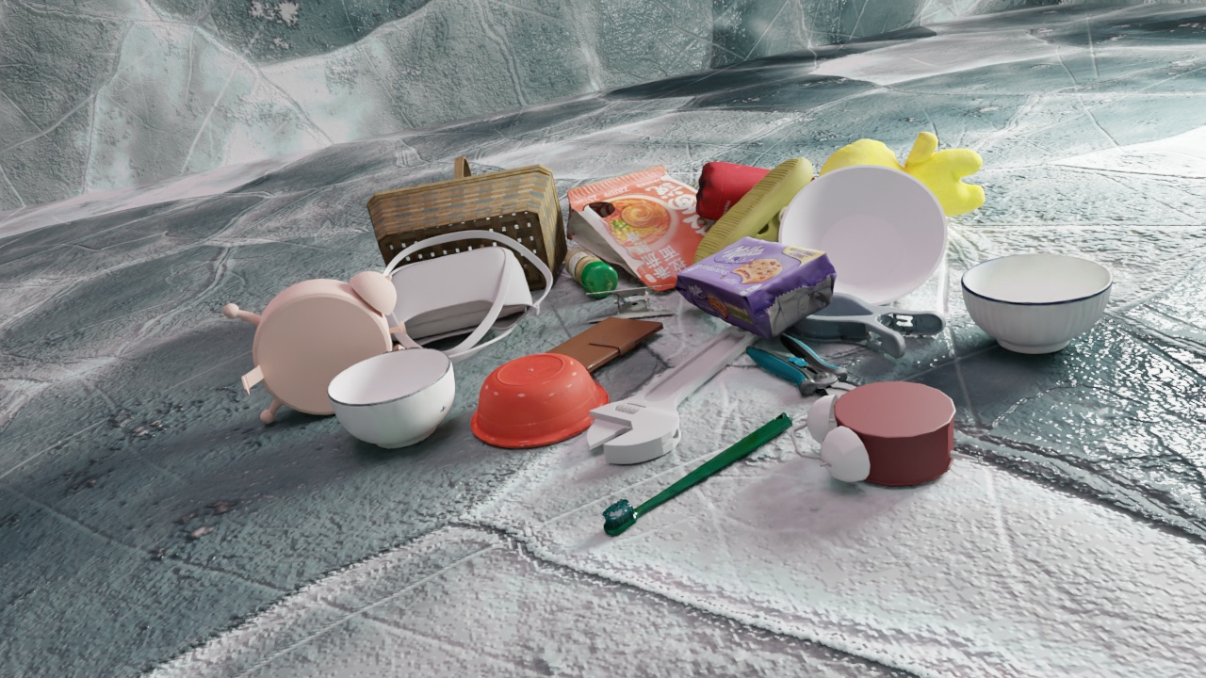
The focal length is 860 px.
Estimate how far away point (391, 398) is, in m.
0.766
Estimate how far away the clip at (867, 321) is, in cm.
85.1
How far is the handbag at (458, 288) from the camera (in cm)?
98.5
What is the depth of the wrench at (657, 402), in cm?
79.2
